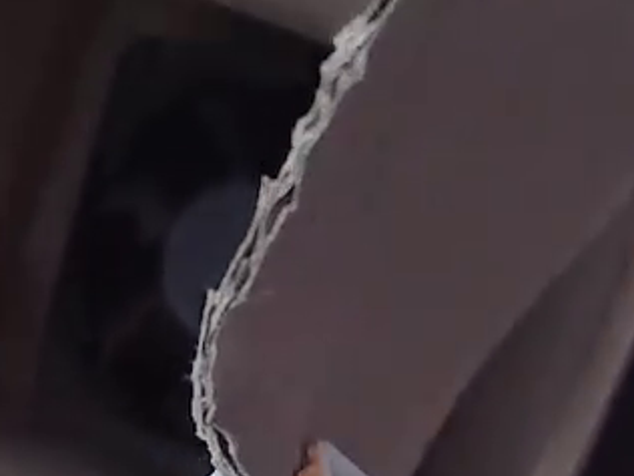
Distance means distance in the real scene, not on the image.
### distance the point at 169,458 and the point at 7,444
0.044 m

### Estimate depth: the point at 215,248.
0.288 m

### In three-dimensional space, how far apart are the point at 223,203 and the point at 133,322?
0.041 m

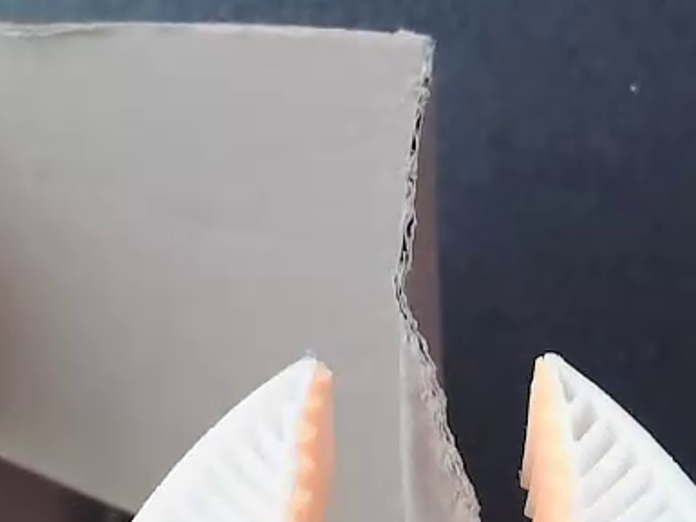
### distance the point at 331,120 and the point at 275,65
0.014 m

### Estimate depth: the point at 689,120.
0.281 m

### In three-dimensional space, how far apart are the point at 646,387 and the point at 58,447?
0.165 m

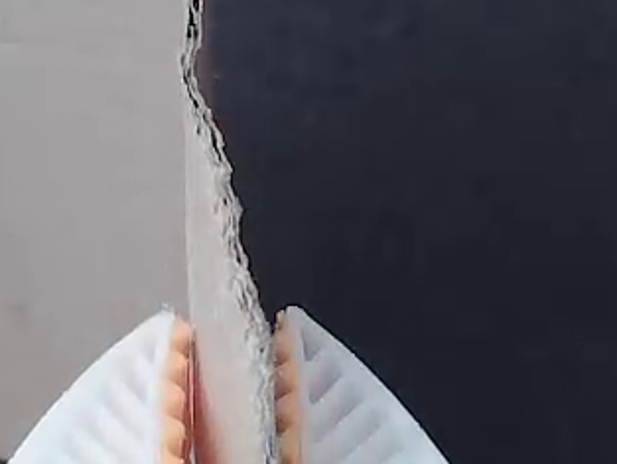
### distance the point at 576,44 and the point at 596,129
0.022 m

### Estimate depth: the point at 338,160.
0.278 m

### In three-dimensional space, how far apart are the point at 338,160 and the point at 446,151?
0.028 m

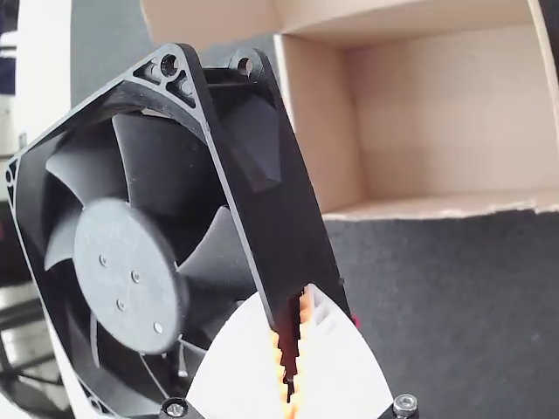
### distance the point at 436,53 and the point at 155,57
0.247 m

### Estimate depth: the point at 428,188.
0.345 m

### In three-dimensional space, how far apart are the point at 409,255 and the point at 541,256?
0.110 m

